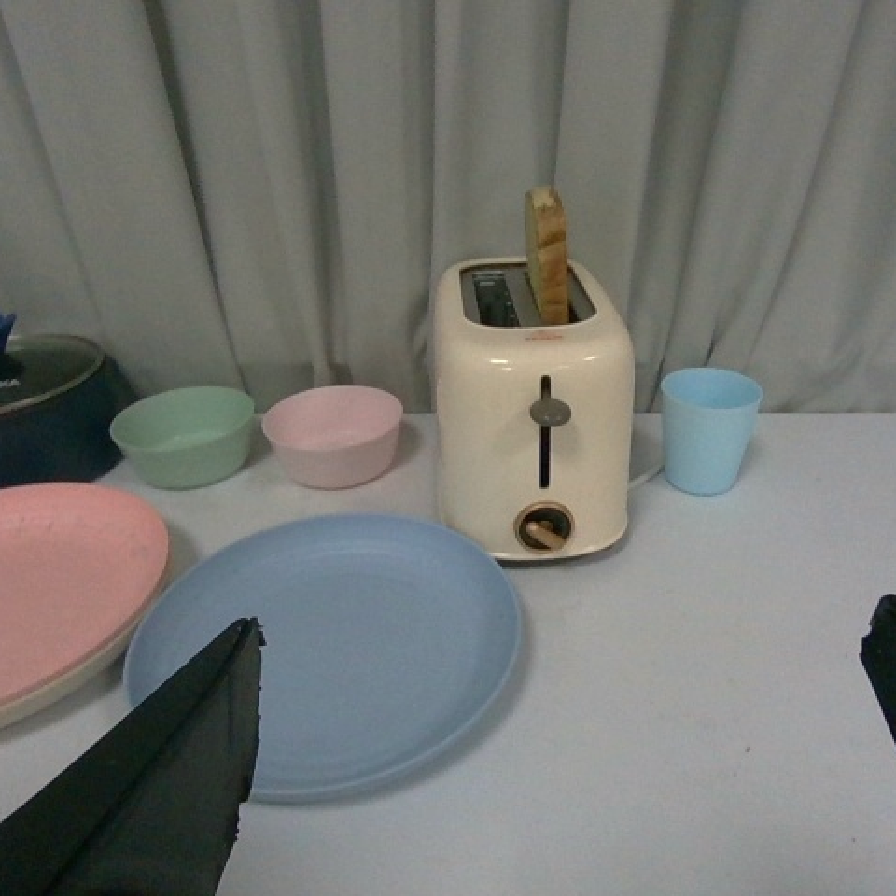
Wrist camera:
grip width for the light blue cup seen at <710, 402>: 66mm.
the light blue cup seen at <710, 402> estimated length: 103mm.
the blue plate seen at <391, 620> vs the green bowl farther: The green bowl.
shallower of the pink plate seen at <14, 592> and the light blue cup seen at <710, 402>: The pink plate.
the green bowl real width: 113mm.
